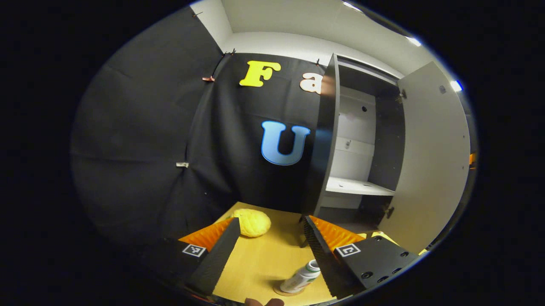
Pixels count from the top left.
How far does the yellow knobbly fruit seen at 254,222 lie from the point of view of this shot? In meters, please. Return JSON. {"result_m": 0.495}
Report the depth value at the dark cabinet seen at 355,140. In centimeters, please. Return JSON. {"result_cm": 67.3}
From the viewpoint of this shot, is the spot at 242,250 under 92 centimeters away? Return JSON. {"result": true}
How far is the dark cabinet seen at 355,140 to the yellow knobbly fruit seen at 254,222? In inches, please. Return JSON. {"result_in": 28.2}
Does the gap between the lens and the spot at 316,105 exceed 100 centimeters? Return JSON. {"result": false}
